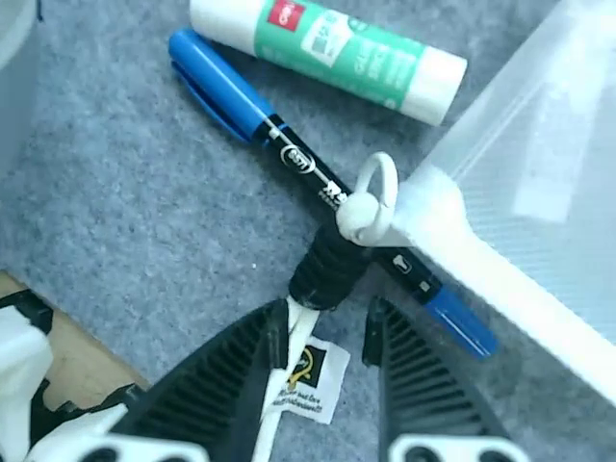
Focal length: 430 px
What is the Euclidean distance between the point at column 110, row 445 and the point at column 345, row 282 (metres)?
0.073 metres
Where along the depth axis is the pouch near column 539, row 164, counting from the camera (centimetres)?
13.3 centimetres
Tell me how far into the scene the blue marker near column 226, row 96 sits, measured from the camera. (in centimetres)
13.8 centimetres
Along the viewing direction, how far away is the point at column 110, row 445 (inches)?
2.8 inches
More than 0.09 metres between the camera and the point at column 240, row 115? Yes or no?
Yes
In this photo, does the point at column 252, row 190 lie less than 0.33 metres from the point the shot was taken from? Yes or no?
Yes
